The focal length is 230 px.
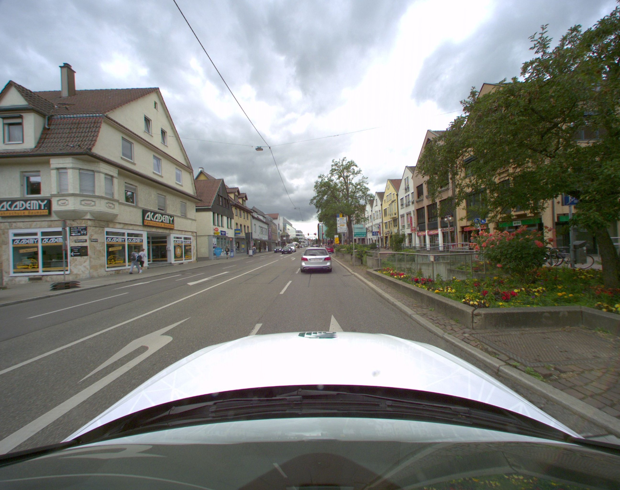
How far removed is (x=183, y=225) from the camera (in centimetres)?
2374

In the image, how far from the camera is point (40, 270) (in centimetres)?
1369

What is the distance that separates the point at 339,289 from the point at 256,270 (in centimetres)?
835

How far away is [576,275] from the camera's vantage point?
6622 millimetres

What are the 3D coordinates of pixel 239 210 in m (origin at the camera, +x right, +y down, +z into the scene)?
(-13.72, -5.93, 42.45)

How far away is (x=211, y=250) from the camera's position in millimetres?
30055

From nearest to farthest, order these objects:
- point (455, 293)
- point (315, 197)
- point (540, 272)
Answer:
point (455, 293)
point (540, 272)
point (315, 197)

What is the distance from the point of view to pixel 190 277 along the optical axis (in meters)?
12.5

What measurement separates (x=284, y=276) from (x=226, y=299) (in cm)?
524

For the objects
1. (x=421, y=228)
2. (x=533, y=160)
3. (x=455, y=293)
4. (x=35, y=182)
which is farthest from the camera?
(x=421, y=228)

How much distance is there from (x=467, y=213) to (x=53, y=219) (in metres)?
21.7

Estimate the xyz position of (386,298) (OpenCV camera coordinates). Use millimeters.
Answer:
(1987, 1497, 6400)

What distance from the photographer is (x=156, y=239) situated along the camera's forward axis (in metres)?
25.7

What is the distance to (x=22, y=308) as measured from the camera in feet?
23.2

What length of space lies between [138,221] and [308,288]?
53.7 ft

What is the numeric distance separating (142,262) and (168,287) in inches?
317

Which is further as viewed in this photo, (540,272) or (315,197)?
(315,197)

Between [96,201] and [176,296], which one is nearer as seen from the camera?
[176,296]

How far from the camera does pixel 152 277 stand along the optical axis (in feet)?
46.5

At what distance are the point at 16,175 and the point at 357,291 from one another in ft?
68.0

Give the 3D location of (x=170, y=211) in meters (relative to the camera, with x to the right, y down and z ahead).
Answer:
(-13.44, -2.93, 21.68)

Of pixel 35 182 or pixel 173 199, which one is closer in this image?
pixel 35 182

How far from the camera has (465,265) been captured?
461 inches
